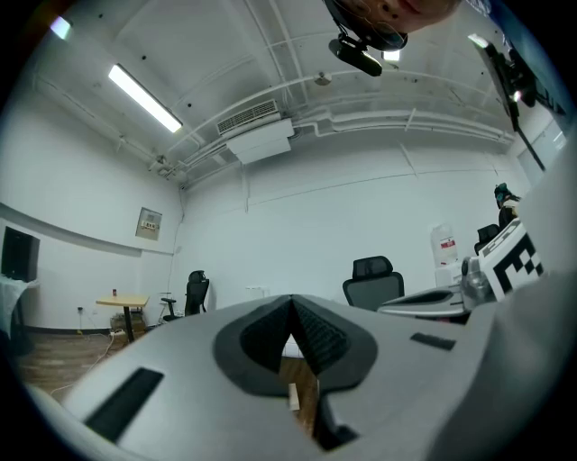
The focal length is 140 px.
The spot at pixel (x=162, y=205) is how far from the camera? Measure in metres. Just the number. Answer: 2.03
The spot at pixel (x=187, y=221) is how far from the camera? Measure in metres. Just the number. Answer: 2.37
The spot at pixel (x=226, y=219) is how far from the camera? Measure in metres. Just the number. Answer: 2.08
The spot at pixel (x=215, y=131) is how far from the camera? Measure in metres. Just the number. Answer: 1.76
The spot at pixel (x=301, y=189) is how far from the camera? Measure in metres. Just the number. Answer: 1.85
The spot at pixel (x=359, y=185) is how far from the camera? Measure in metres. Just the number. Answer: 1.65
